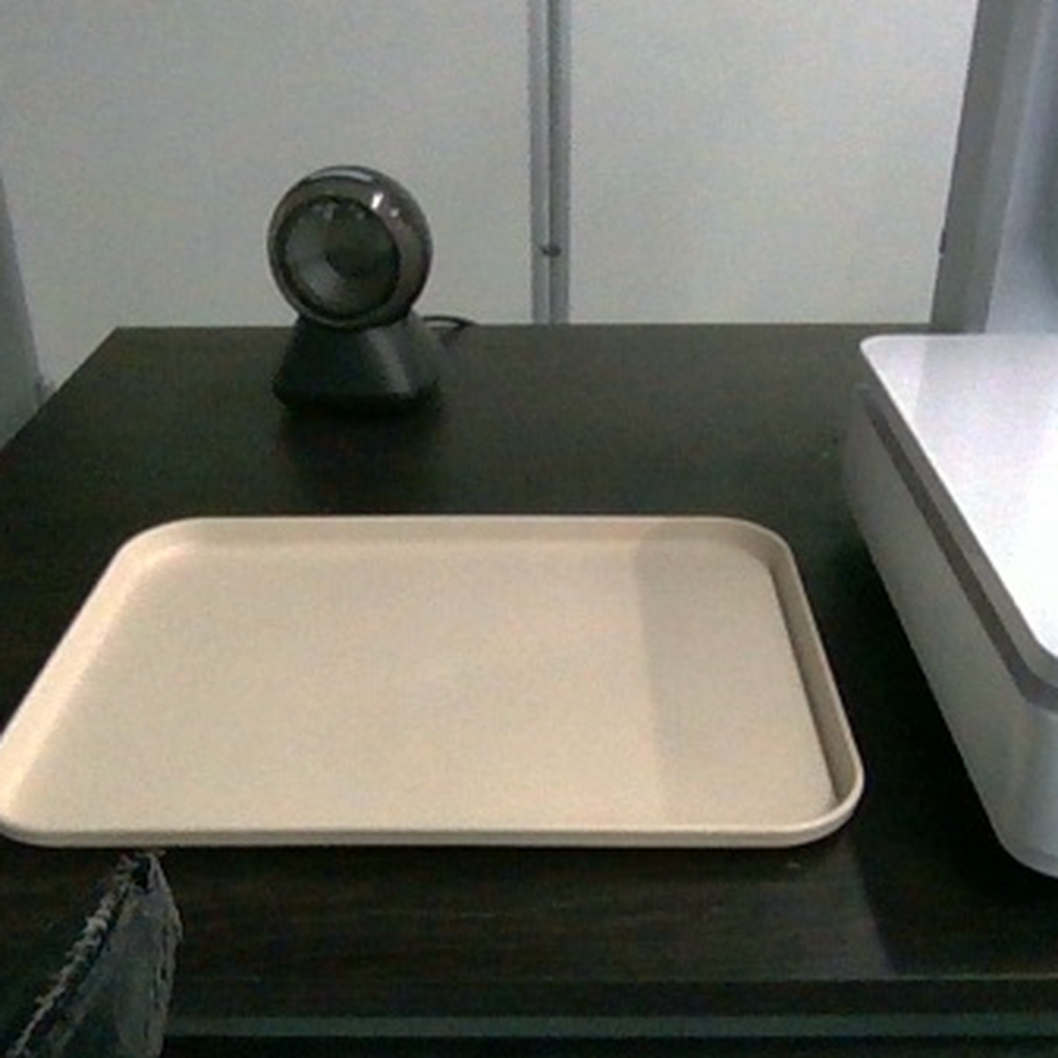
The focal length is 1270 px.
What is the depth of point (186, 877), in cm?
40.6
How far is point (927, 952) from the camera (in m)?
0.377
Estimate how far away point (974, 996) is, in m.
0.369
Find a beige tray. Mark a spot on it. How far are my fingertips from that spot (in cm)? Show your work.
Where the fingertips would meet: at (679, 893), depth: about 10.0 cm
Beige tray: at (428, 685), depth: about 49.3 cm
Ahead = object depth - fingertip depth = 49.3 - 10.0 = 39.3 cm
Right of the fingertips: about -6.4 cm
Down from the fingertips: about 0.8 cm
Straight-line distance = sqrt(ahead^2 + right^2 + down^2) = sqrt(39.3^2 + (-6.4)^2 + 0.8^2) = 39.8 cm
